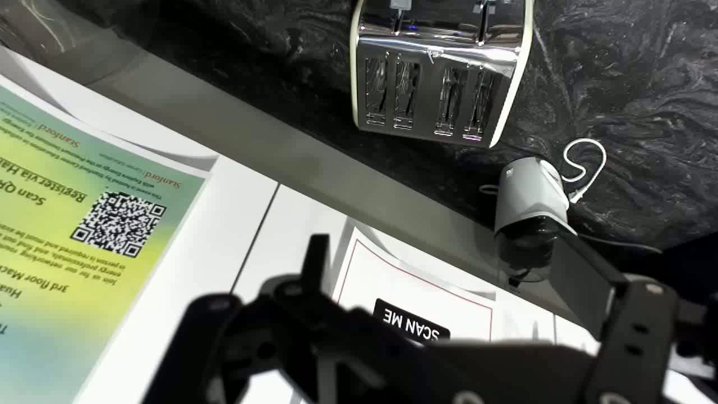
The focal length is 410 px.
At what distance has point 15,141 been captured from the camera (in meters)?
0.348

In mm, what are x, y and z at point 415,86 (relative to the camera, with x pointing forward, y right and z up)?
(694, 90, 198)

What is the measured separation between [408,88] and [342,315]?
2.137 ft

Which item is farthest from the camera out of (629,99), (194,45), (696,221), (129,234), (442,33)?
(696,221)

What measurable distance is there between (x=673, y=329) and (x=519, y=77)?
0.614 metres

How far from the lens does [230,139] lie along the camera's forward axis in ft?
2.687

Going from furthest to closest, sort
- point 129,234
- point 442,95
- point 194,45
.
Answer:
point 194,45, point 442,95, point 129,234

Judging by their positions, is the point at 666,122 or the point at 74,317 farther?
the point at 666,122

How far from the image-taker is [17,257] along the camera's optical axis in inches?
12.47

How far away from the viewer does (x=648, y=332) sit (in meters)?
0.090

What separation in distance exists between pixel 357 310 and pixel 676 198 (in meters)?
1.119

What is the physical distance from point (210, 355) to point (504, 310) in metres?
0.478

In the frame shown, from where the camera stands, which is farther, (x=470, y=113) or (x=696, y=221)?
(x=696, y=221)

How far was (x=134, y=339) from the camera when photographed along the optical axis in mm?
330

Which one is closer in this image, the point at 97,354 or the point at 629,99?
the point at 97,354

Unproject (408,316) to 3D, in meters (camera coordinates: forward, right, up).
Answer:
(0.447, 0.050, -0.123)

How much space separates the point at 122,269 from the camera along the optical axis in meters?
0.344

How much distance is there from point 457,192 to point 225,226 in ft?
2.433

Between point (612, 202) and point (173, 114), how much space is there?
101.0 cm

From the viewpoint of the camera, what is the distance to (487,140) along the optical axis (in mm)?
767

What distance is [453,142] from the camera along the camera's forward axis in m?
0.795

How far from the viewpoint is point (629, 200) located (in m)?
0.988

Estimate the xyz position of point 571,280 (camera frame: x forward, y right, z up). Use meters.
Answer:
(0.144, 0.073, -0.027)
